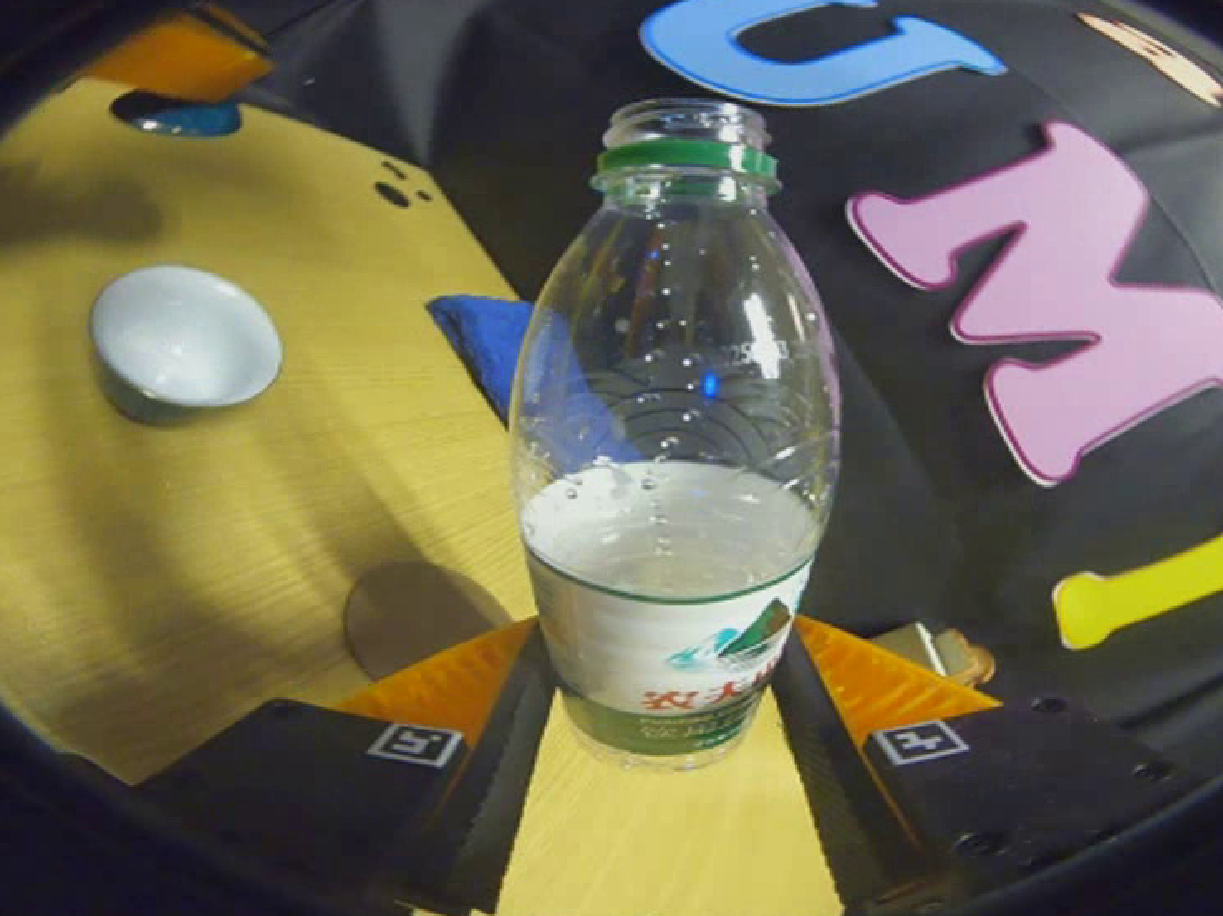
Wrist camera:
<question>Along the viewing direction, how far away is the bottle? I need it in centimeters. Tell me briefly.</question>
<answer>The camera sees the bottle at a depth of 8.5 cm.</answer>
<question>Set the gripper width for the bottle: how wide is it? I need it in centimeters. Tell me briefly.</question>
<answer>To grasp the bottle, the gripper must open about 6.0 cm.</answer>
